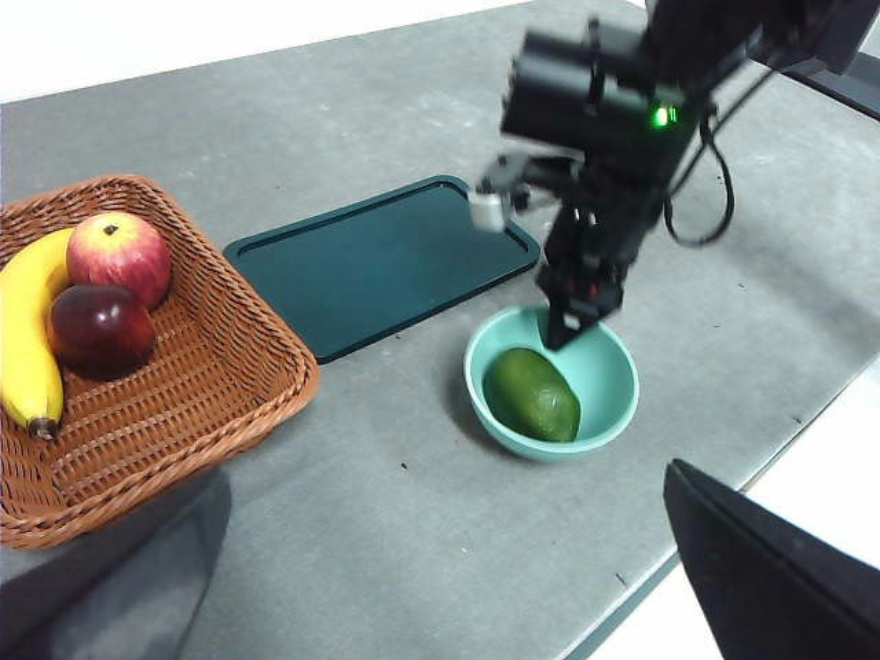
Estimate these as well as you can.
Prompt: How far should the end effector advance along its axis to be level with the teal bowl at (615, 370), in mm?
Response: 314 mm

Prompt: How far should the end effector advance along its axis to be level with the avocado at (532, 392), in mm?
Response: 291 mm

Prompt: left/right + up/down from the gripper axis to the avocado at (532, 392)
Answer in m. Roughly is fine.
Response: Right by 0.06 m, then down by 0.12 m

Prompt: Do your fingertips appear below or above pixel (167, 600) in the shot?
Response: Above

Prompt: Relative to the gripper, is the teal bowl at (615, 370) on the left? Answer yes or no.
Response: No

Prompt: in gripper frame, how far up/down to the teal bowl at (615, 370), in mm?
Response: Down by 117 mm

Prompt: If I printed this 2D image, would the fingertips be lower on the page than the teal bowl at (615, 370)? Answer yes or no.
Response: Yes

